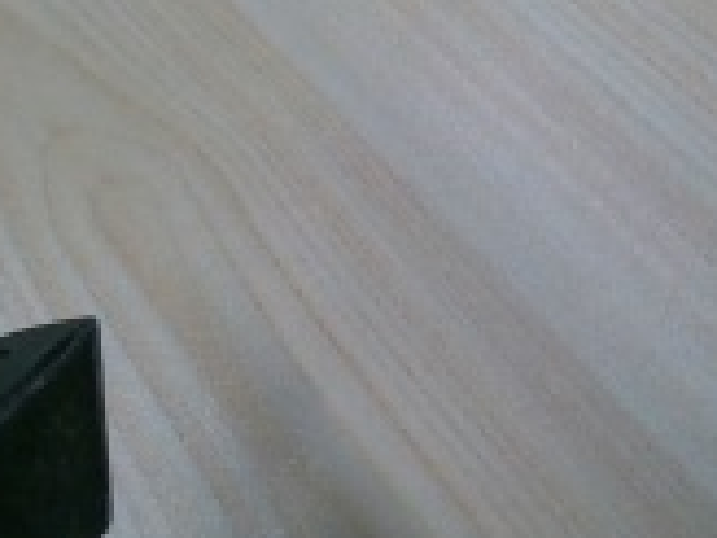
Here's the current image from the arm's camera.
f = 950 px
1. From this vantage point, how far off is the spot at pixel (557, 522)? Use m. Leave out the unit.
0.113
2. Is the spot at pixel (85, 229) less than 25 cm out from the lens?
Yes.
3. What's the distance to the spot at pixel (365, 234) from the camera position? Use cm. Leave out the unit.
13.7
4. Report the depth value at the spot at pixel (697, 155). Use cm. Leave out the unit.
13.1
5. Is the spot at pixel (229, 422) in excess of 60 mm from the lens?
Yes.
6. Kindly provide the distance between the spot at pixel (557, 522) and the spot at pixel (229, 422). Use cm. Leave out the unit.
4.5
